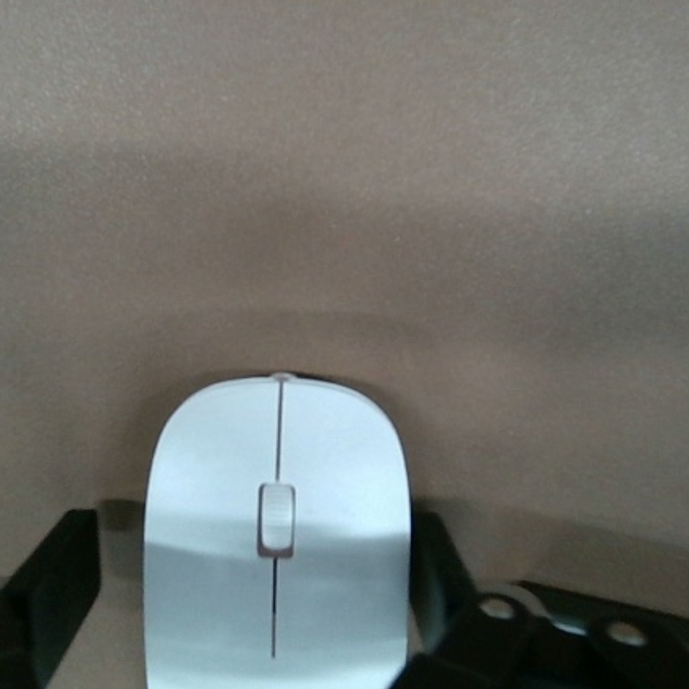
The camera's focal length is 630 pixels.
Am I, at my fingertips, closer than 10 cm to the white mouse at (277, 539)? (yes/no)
Yes.

